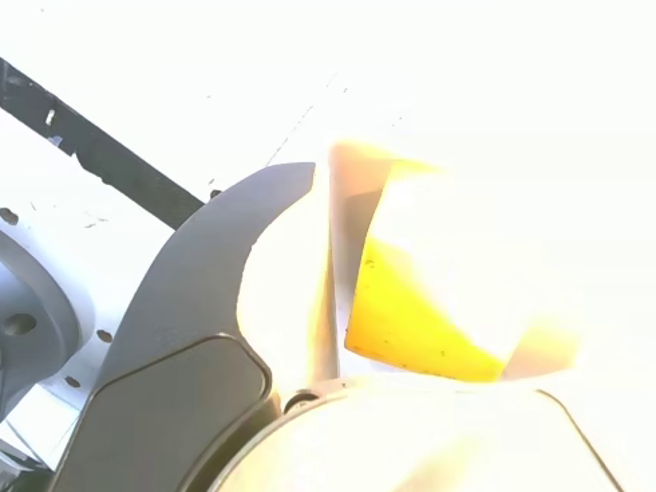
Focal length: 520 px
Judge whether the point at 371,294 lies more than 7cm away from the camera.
yes

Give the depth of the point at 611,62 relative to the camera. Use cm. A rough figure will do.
12cm

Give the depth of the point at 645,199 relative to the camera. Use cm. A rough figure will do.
14cm

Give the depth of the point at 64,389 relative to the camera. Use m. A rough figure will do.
0.29m

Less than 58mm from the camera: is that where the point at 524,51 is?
no

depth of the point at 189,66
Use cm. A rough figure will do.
15cm

